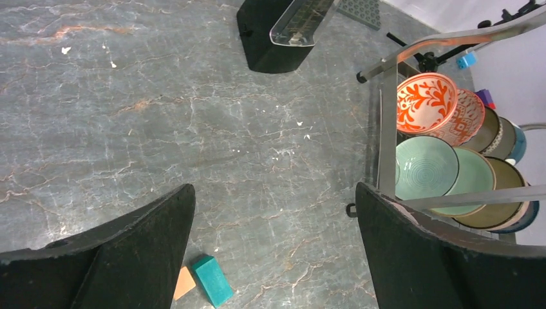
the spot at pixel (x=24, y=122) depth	280 mm
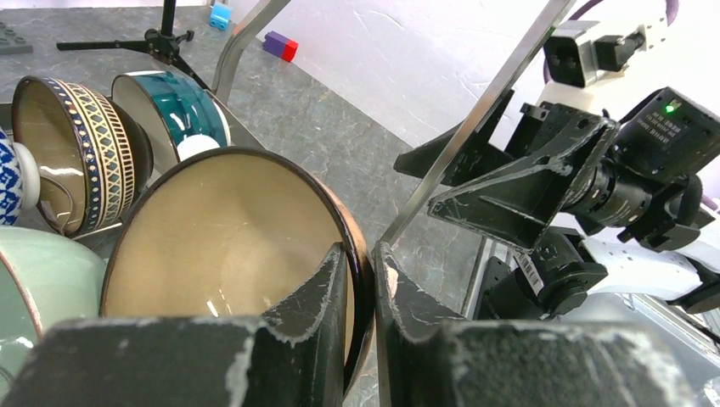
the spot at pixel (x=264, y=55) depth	703 mm
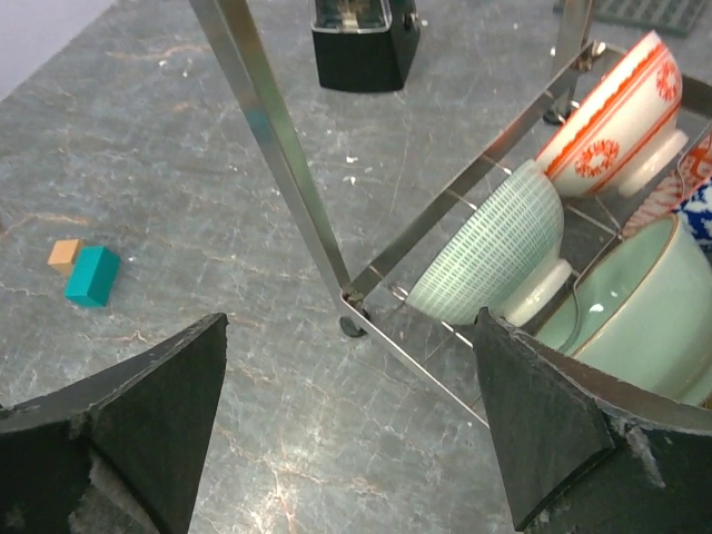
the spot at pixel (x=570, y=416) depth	82 mm
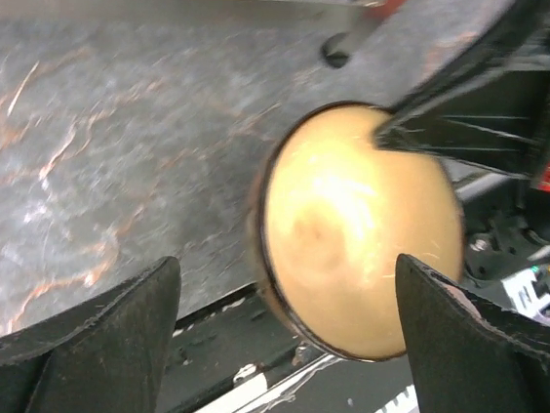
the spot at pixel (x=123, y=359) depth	96 mm
